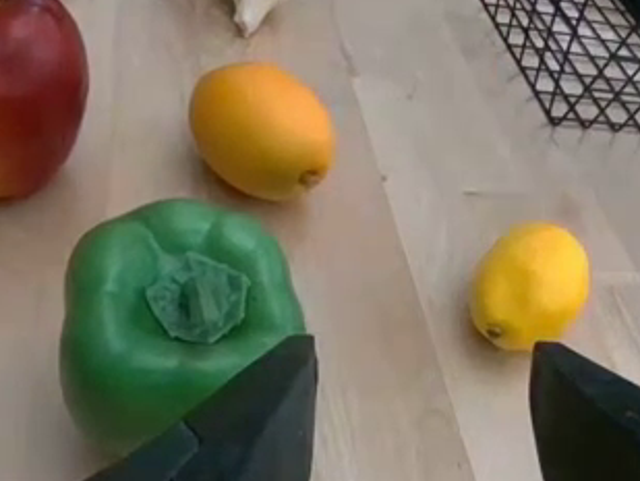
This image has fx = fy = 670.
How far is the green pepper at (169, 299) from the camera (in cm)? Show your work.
Real span ≈ 7.4 cm
Edges: (60, 378), (265, 231)
Span in the image = √((265 − 60)² + (378 − 231)²) = 252 px
Distance = focal length × real span / span in the image = 670 × 7.4 / 252 = 19.7 cm
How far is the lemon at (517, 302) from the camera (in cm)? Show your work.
Real span ≈ 6.2 cm
Edges: (488, 339), (571, 235)
Span in the image = √((571 − 488)² + (339 − 235)²) = 133 px
Distance = focal length × real span / span in the image = 670 × 6.2 / 133 = 31.2 cm
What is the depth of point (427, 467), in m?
0.263
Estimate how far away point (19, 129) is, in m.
0.254
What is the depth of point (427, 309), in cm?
31.6
